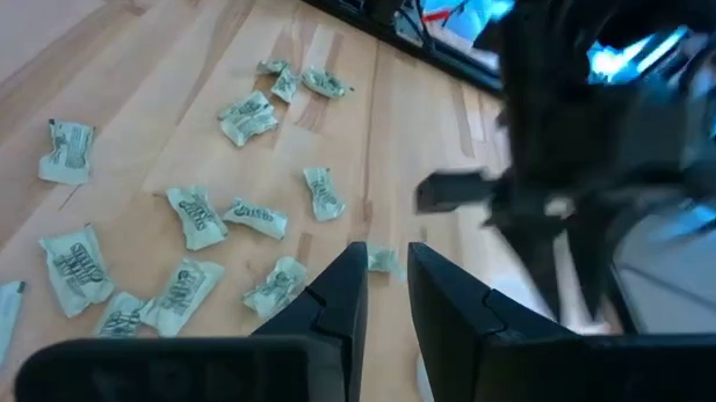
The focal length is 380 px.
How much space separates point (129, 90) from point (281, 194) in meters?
0.164

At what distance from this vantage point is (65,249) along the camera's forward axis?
236 millimetres

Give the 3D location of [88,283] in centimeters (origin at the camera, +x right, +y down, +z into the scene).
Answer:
(-16.4, 5.0, 23.0)

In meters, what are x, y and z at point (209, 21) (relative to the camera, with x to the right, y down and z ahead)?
(-0.176, -0.214, 0.446)

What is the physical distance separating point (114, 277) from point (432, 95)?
19.06 inches

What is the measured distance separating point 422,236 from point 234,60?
0.285 m

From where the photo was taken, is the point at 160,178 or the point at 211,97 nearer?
the point at 160,178

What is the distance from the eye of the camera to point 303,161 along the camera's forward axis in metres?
0.380

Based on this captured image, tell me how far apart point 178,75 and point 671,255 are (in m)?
3.300

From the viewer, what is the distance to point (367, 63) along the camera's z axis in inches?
21.76

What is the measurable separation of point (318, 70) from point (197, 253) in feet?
0.984

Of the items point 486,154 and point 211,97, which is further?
point 486,154

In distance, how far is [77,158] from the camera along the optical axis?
27.3 cm

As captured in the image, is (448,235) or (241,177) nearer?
(241,177)

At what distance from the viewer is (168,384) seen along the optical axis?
0.037 m

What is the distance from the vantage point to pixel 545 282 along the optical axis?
0.229 m

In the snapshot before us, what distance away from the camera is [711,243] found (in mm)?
3031

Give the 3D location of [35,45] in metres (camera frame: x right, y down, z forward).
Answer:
(-0.275, -0.133, 0.320)

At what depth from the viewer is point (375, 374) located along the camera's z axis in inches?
11.18

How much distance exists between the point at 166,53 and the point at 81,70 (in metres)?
0.081

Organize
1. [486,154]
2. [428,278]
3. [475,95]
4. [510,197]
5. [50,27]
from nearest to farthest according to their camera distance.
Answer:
1. [428,278]
2. [510,197]
3. [50,27]
4. [486,154]
5. [475,95]

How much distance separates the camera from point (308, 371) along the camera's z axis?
0.119 ft

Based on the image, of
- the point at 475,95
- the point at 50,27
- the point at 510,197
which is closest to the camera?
the point at 510,197
